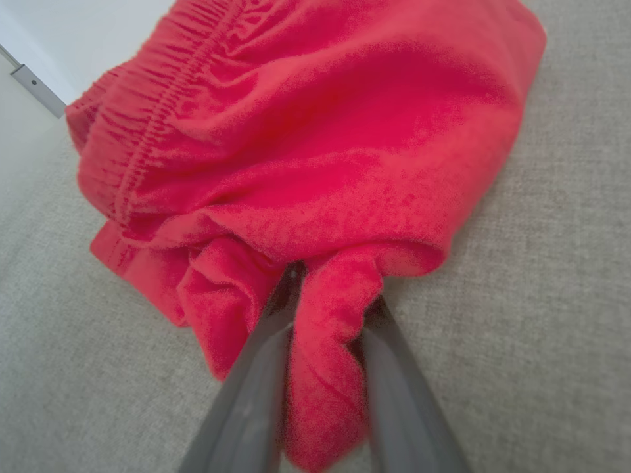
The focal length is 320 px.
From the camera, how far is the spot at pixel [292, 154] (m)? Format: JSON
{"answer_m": 0.099}
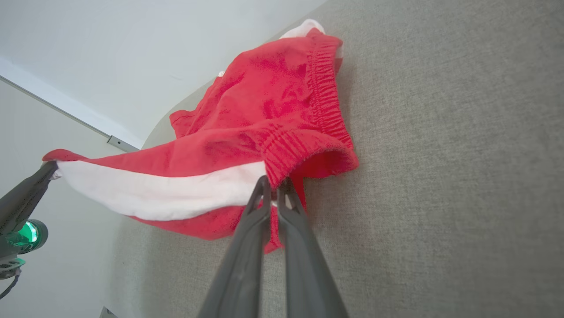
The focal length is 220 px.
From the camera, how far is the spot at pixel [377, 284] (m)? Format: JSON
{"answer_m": 0.093}
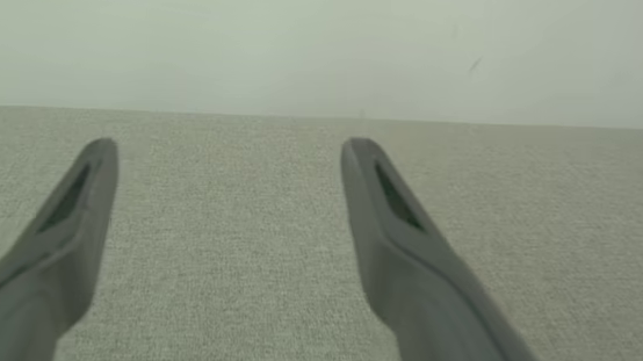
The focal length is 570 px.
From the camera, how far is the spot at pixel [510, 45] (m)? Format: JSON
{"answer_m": 0.642}
